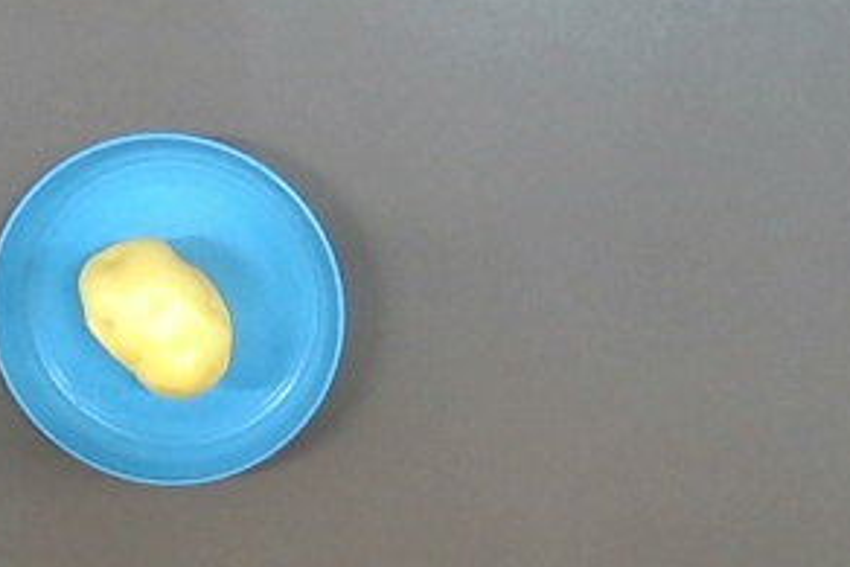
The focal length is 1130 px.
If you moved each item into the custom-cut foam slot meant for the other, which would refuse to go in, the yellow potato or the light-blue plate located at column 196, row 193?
the light-blue plate

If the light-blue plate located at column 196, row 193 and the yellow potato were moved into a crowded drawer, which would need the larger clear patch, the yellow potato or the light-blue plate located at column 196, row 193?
the light-blue plate

